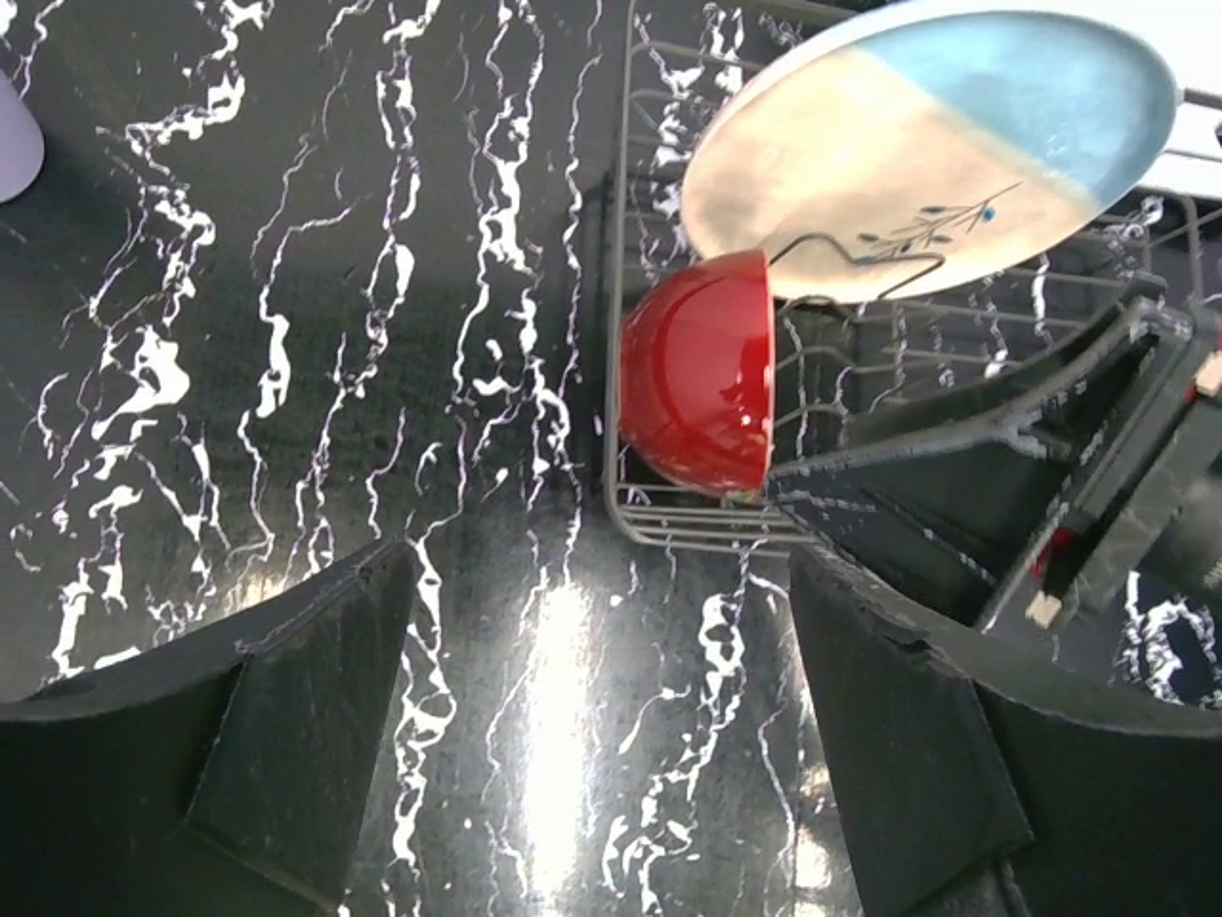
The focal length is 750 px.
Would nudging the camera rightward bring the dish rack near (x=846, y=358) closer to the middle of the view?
yes
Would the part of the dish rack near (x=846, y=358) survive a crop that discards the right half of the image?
no
